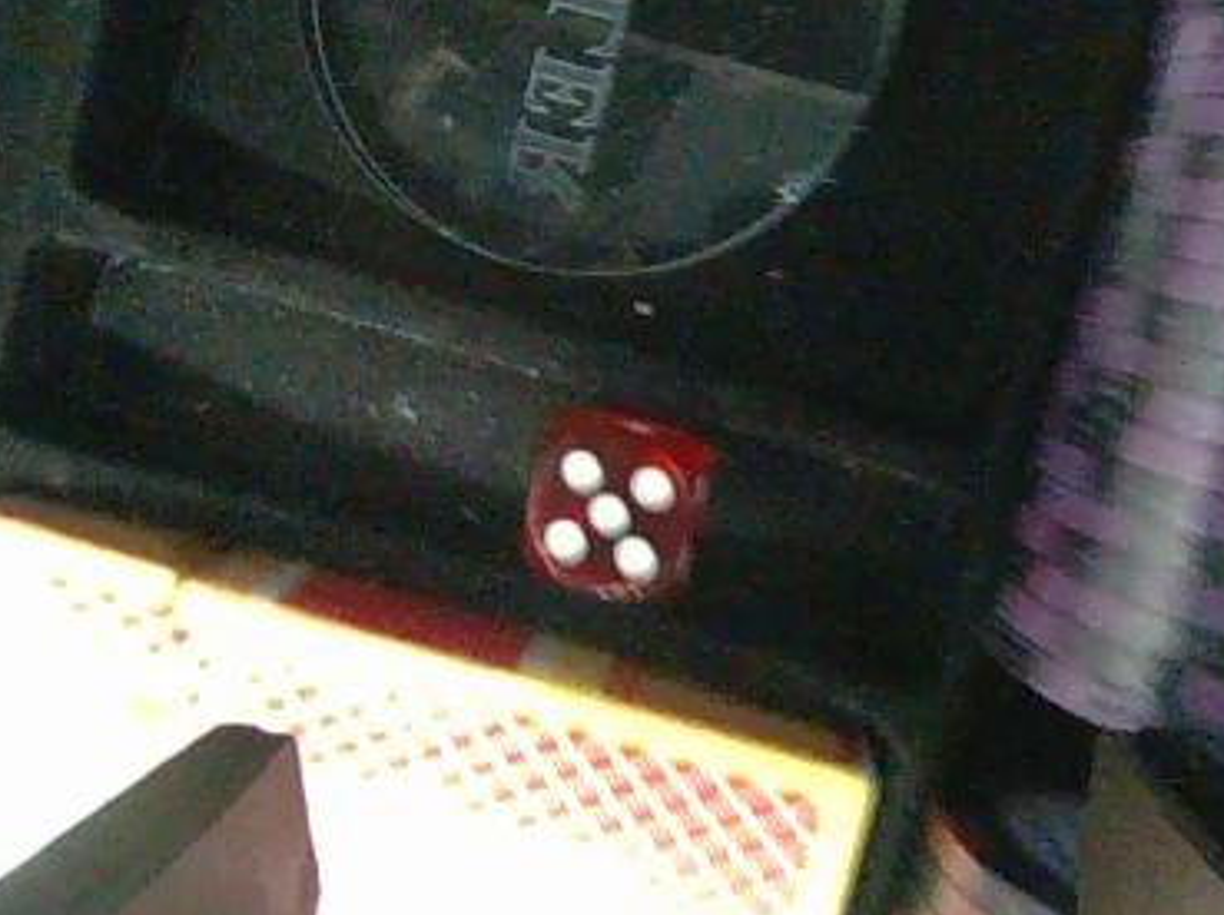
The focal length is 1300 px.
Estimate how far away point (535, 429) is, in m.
0.14
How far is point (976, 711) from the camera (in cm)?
12.2
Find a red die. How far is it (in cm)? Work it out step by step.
Location: (621, 479)
Edge pixels: (595, 593), (634, 418)
Size in the image = sqrt((634 - 595)**2 + (593 - 418)**2) = 179 px
Actual size ~ 1.7 cm
Depth = focal length * actual size / size in the image = 1300 * 1.7 / 179 = 12.3 cm
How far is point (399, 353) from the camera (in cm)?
13.7
